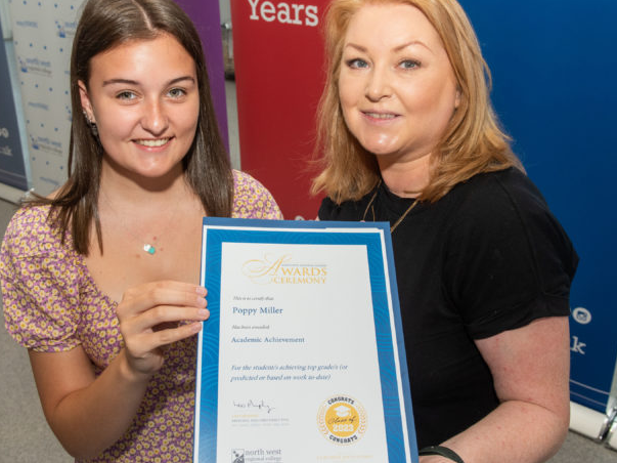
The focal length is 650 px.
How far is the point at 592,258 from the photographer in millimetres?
2542

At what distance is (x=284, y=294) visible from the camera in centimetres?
112

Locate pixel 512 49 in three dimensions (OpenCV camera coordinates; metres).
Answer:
(0.76, -0.68, 2.43)

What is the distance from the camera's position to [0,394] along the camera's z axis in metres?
3.13

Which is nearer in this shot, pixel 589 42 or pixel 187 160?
pixel 187 160

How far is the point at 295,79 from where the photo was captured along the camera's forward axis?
3043 mm

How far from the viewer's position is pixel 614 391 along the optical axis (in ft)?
10.1

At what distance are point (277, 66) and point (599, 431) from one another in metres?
2.17

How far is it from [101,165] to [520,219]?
2.85 feet

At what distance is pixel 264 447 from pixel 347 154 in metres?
0.72

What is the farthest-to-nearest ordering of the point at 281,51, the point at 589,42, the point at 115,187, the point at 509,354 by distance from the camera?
the point at 281,51 > the point at 589,42 > the point at 115,187 > the point at 509,354

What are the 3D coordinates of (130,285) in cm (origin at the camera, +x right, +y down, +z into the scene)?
(-37, 11, 135)

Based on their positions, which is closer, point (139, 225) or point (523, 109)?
point (139, 225)

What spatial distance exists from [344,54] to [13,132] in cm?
445

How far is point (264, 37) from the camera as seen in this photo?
308 cm

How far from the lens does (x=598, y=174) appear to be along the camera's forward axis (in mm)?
2399

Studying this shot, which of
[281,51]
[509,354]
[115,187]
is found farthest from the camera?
[281,51]

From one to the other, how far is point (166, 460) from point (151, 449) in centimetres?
4

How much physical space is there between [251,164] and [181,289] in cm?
239

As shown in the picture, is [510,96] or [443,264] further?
[510,96]

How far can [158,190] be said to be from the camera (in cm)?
141

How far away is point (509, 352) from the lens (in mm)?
1144

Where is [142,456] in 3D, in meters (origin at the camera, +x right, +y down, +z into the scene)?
(-0.36, 0.49, 1.40)
